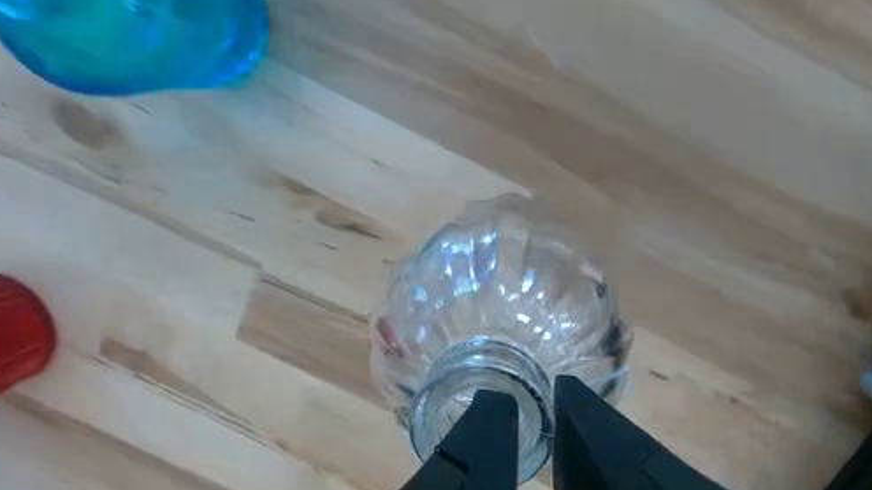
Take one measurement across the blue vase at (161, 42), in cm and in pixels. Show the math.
Real size ≈ 9.3 cm
Edge pixels: (4, 42), (266, 42)
Size in pixels = 266 − 4 = 262 px
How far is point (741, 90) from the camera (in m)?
0.240
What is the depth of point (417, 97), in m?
0.251
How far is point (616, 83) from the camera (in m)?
0.243
